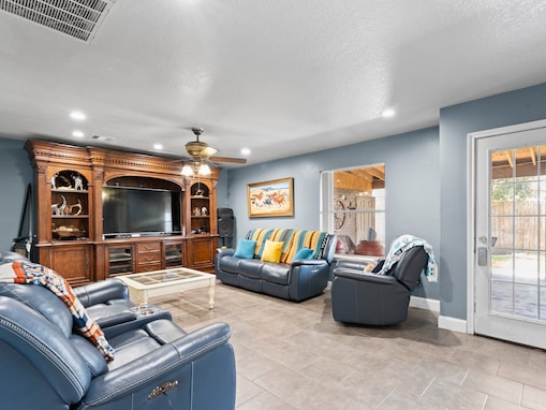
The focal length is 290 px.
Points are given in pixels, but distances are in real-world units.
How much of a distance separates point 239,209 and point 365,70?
519 centimetres

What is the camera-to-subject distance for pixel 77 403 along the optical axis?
3.79ft

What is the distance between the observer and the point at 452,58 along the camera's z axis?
2.25 meters

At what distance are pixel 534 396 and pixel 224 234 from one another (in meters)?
5.91

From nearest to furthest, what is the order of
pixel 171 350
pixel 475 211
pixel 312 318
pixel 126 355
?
pixel 171 350 < pixel 126 355 < pixel 475 211 < pixel 312 318

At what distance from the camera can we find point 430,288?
3888 mm

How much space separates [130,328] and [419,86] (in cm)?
321

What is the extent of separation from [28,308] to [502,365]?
10.7 feet

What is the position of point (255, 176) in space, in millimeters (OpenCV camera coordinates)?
(-366, -637, 6803)

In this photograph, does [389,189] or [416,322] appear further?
[389,189]

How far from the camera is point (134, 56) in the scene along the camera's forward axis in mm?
2342

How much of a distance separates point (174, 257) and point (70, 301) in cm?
462

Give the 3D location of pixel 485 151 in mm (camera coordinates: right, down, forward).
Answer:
(2214, -548, 2932)

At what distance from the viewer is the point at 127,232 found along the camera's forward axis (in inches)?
226

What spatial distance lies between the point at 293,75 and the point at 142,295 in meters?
2.89

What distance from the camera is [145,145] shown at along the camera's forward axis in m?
5.22

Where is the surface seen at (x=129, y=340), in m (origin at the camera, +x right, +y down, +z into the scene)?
(-0.96, 0.92, 2.02)

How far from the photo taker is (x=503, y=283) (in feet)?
9.17

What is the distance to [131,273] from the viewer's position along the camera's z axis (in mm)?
5498

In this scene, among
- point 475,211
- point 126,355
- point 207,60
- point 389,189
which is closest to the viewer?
point 126,355

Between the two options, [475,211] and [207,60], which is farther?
[475,211]

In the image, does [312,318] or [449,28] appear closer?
[449,28]

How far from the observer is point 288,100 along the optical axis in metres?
3.15
